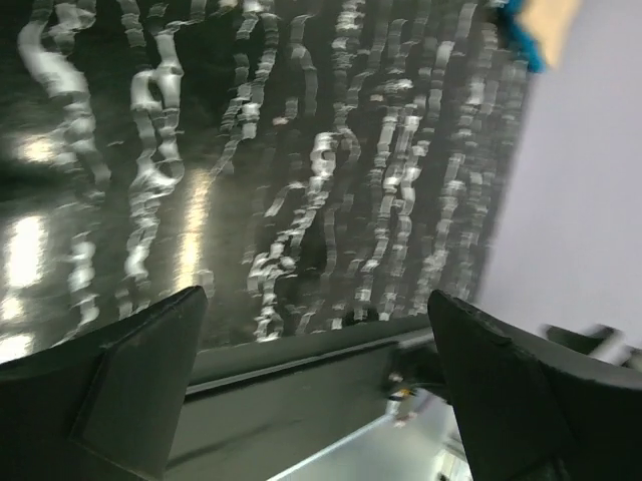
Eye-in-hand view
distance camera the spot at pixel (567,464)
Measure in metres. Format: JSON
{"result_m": 0.068}
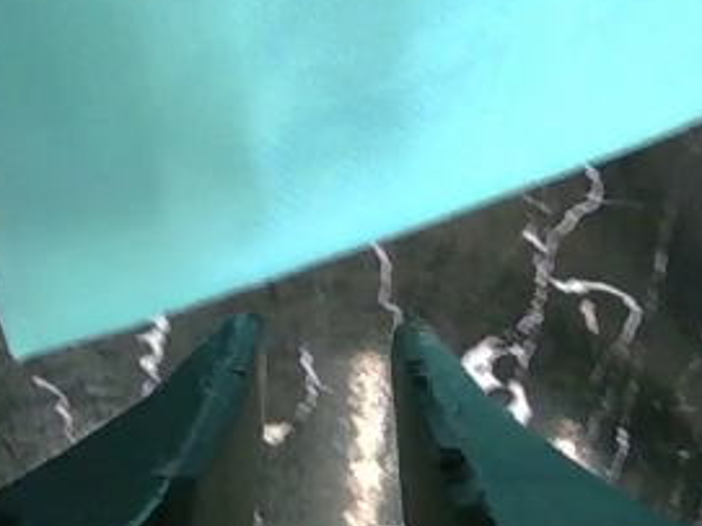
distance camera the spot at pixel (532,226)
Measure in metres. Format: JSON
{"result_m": 0.240}
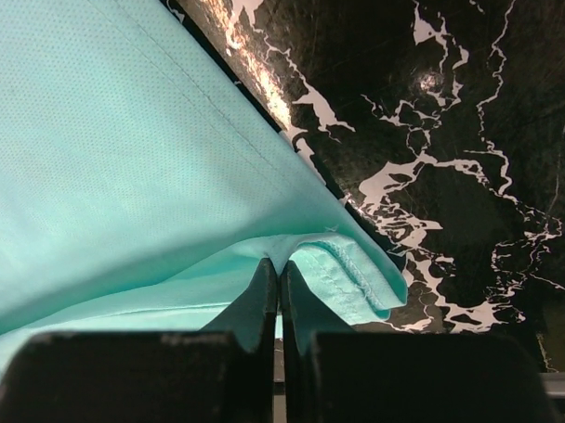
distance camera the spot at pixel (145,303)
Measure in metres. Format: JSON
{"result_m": 0.205}
